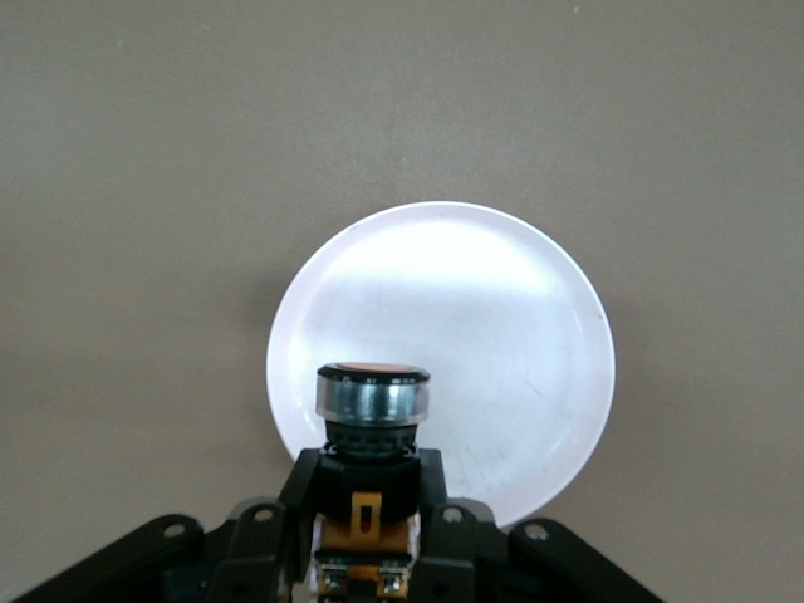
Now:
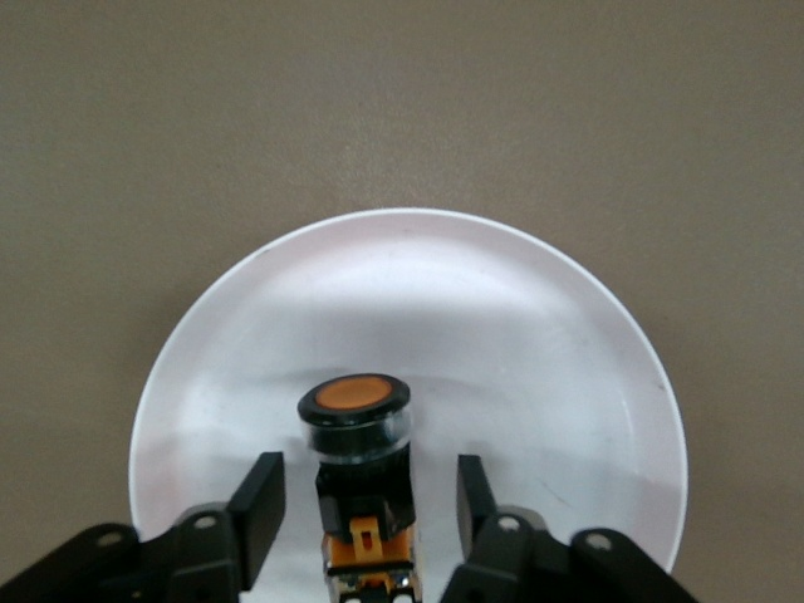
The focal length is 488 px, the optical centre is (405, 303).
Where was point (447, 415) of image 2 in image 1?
[467, 339]
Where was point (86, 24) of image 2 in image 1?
[227, 72]
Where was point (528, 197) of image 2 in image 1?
[525, 193]
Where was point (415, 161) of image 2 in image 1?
[448, 167]
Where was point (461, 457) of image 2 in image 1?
on the gripper
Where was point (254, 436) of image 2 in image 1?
[338, 351]
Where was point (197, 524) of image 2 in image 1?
on the gripper
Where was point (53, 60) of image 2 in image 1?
[204, 96]
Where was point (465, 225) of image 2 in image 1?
[481, 213]
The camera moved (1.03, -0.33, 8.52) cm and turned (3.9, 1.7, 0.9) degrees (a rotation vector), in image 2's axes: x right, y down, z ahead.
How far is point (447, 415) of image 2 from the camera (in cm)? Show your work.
Same point in image 1: (467, 339)
Lens distortion: small
Without the rotation = (467, 339) rotated by (-3.9, -1.7, -0.9) degrees = (454, 372)
Parallax in y = 372 - 415 = -43 px
Pixels from centre = 372 - 303 = 69 px
Depth = (focal length × move down - pixels from centre × move ahead) / parallax = (488 × (-0.33) - 69 × 8.52) / (-43) = (-161.04 - 587.88) / (-43) = -748.92 / (-43) = 17.4 cm
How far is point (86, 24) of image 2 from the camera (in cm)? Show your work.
Same point in image 1: (227, 72)
Lens distortion: small
Without the rotation = (227, 72) rotated by (-3.9, -1.7, -0.9) degrees = (213, 112)
Parallax in x = 213 - 86 = 127 px
Pixels from centre = 213 - 405 = -192 px
Depth = (focal length × move right - pixels from centre × move ahead) / parallax = (488 × 1.03 - (-192) × 8.52) / 127 = (502.64 - (-1635.84)) / 127 = 2138.48 / 127 = 16.8 cm
